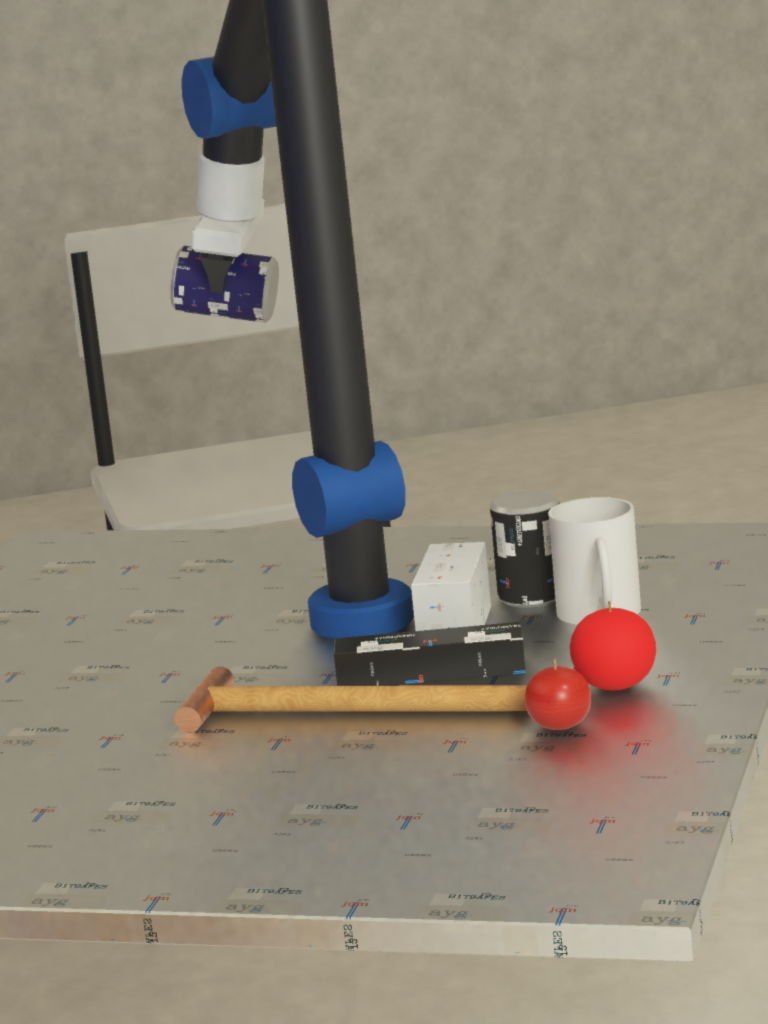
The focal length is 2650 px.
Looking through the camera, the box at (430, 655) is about 9 feet away.
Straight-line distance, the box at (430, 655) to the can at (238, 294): 2 feet.
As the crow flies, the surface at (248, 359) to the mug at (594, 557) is 11 feet.
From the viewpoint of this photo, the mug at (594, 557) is 9 feet away.
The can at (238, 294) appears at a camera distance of 10 feet.
